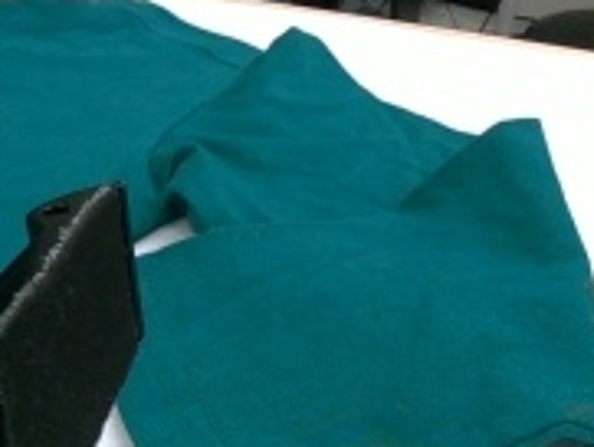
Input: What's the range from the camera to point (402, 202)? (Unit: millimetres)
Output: 260 mm.
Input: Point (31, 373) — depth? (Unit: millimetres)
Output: 79 mm.
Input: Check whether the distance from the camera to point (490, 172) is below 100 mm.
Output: No.
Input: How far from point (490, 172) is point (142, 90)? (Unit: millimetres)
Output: 173 mm.
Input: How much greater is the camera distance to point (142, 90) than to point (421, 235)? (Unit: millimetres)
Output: 98 mm.
